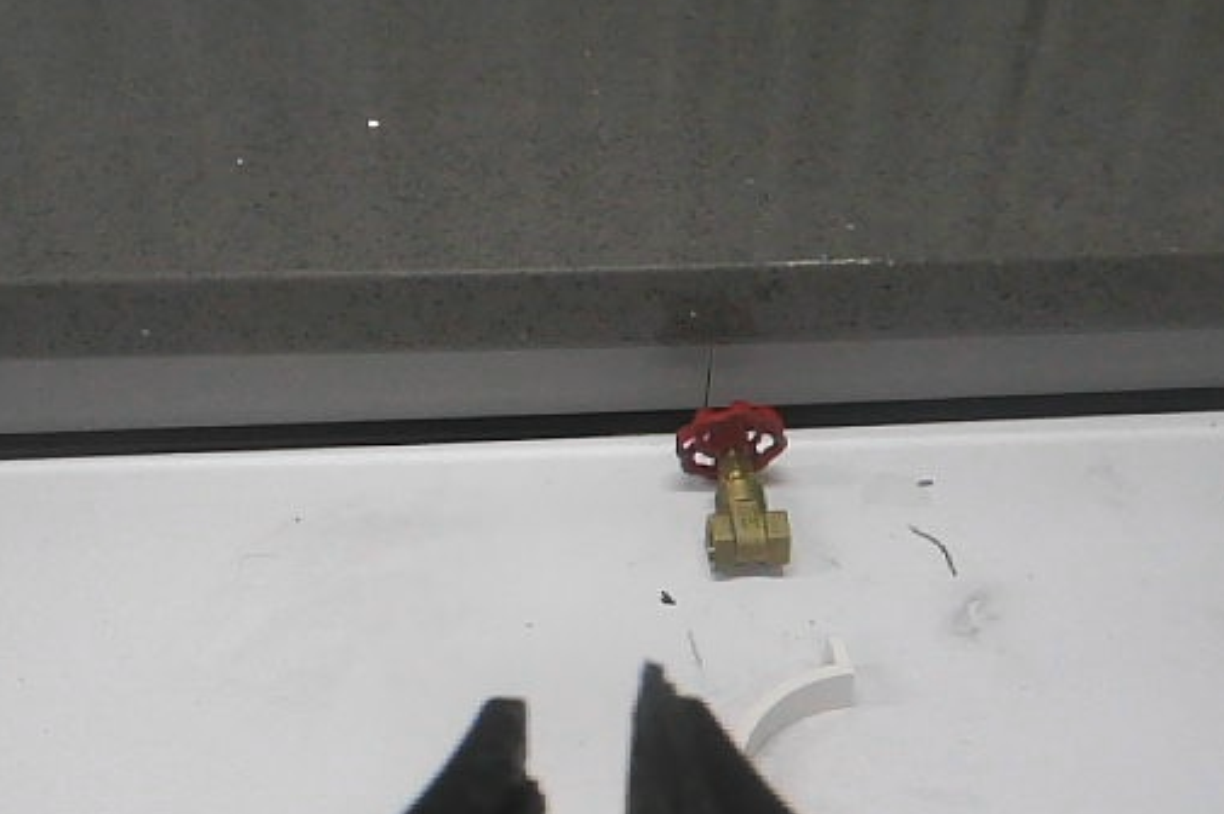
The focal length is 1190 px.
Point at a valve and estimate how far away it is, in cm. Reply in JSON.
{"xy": [730, 442], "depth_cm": 53.6}
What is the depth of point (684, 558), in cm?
52.6
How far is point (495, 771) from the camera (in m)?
0.107
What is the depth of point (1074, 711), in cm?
46.3
